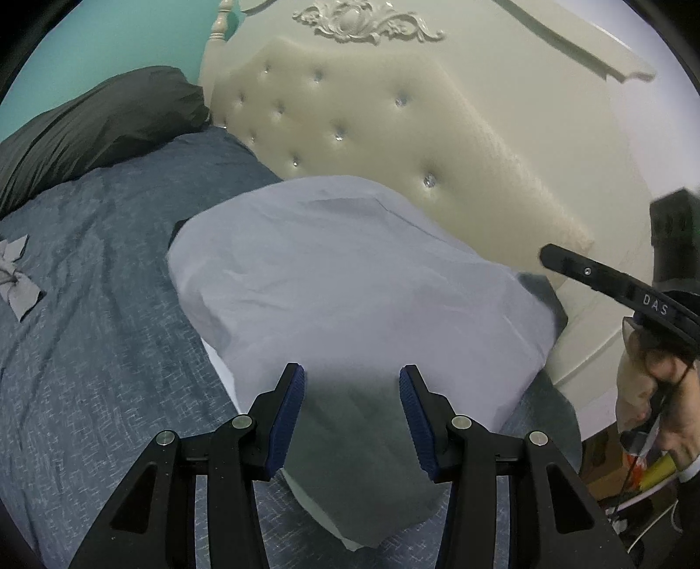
Please report the distance between the lens and the point at (504,302).
Its depth is about 18 cm.

How far is the point at (203,425) from me, looking through this camera?
About 20 cm from the camera.

Which of the point at (336,141) and the point at (339,233) is at the greater distance from the camera?
The farther one is the point at (336,141).

Please determine whether the point at (416,79) is closer to the camera than the point at (388,103). (Y/N)
Y.

Depth to the point at (551,132), please.
About 22 cm from the camera.

